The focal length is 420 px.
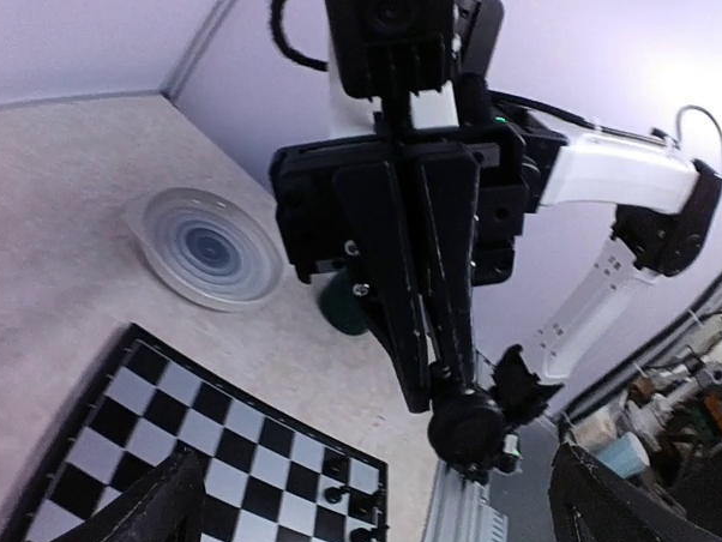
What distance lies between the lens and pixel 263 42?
0.671m

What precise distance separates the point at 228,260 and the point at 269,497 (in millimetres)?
276

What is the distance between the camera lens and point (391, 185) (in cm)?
12.2

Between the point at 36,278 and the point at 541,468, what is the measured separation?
739 millimetres

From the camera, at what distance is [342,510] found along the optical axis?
1.075ft

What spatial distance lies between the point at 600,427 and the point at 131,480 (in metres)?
0.841

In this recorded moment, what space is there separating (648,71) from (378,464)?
0.679m

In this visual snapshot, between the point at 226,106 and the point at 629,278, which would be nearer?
the point at 629,278

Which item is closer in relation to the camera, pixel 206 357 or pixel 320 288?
pixel 206 357

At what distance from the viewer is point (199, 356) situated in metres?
0.372

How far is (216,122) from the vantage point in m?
0.752

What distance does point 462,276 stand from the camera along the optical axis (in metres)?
0.128

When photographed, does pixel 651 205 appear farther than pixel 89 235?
No

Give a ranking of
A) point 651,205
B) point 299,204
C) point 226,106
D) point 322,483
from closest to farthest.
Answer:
point 299,204
point 651,205
point 322,483
point 226,106

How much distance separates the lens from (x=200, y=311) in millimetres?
411

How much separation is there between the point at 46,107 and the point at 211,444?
1.607ft

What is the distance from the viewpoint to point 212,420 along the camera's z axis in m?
0.316

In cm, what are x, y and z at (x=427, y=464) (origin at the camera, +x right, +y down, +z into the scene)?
(7.8, 23.0, 46.4)

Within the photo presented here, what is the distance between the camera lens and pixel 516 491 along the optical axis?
1.722 ft

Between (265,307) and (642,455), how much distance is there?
0.729 metres

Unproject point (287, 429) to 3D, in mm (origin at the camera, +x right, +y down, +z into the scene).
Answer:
(-66, 142, 359)

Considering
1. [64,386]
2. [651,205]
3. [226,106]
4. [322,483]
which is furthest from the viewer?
[226,106]

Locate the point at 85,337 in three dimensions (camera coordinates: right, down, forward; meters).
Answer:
(-0.229, 0.055, 0.300)
